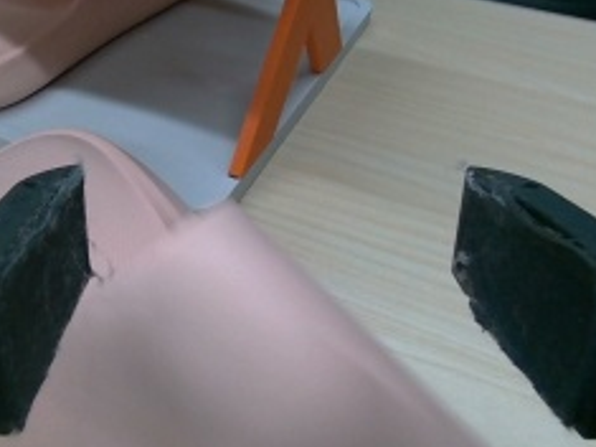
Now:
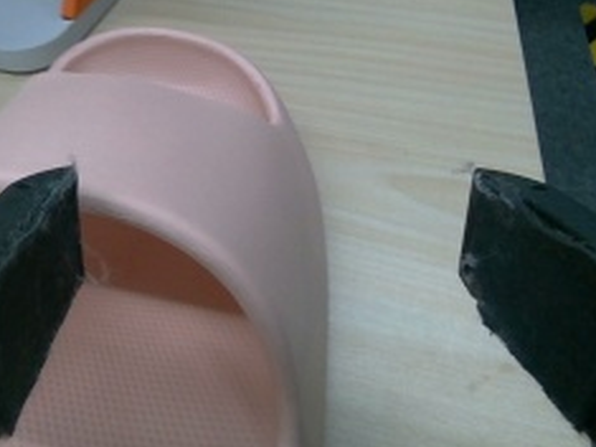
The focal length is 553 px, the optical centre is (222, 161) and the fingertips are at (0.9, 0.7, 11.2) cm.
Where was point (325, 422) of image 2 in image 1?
out of view
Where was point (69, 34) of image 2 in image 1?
[233, 195]
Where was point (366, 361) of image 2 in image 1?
out of view
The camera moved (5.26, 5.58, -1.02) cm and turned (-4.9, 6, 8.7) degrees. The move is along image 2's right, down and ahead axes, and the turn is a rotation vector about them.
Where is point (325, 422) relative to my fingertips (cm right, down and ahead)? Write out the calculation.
In image 1: out of view, so can't triangulate
Depth ≈ 14.8 cm
Right of the camera = (x − centre x) × depth / focal length = (325 − 222) × 14.8 / 553 = 2.8 cm
Down from the camera = (y − centre y) × depth / focal length = (422 − 161) × 14.8 / 553 = 7.0 cm
Offset = (right, down, depth) − fingertips = (2.8, 7.0, 14.8) − (0.9, 0.7, 11.2) = (1.9, 6.3, 3.6) cm
Is that point where the fingertips would close? no
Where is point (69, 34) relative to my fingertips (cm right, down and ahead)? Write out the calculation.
In image 1: (233, 195)
Lens distortion: small
Corrected for the turn = (233, 195) rotated by (4.9, -6, -8.7) degrees = (177, 150)
Parallax in y = 150 − 34 = 116 px
Pixels from centre = 150 − 161 = -11 px
Depth = (focal length × move down − pixels from centre × move ahead) / parallax = (553 × 5.58 − (-11) × (-1.02)) / 116 = (3085.74 − 11.22) / 116 = 3074.52 / 116 = 26.5 cm
Right of the camera = (x − centre x) × depth / focal length = (69 − 222) × 26.5 / 553 = -7.3 cm
Down from the camera = (y − centre y) × depth / focal length = (34 − 161) × 26.5 / 553 = -6.1 cm
Offset = (right, down, depth) − fingertips = (-7.3, -6.1, 26.5) − (0.9, 0.7, 11.2) = (-8.2, -6.8, 15.3) cm
Is that point where the fingertips would close? no
